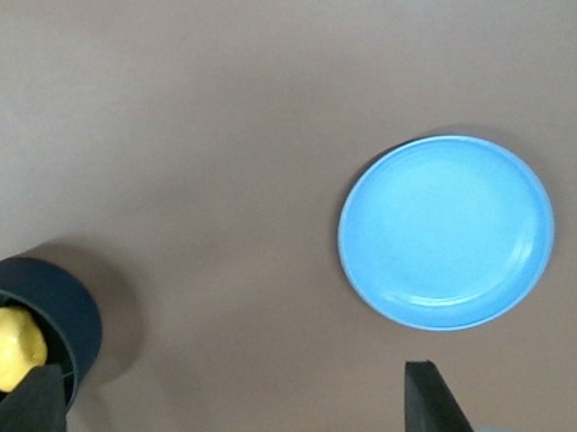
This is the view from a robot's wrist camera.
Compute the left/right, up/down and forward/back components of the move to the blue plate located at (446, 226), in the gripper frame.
right 0.184 m / down 0.051 m / forward 0.396 m

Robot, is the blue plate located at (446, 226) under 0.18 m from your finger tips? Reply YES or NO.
NO

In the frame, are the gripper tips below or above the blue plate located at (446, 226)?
below

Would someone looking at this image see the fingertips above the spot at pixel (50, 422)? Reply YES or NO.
YES

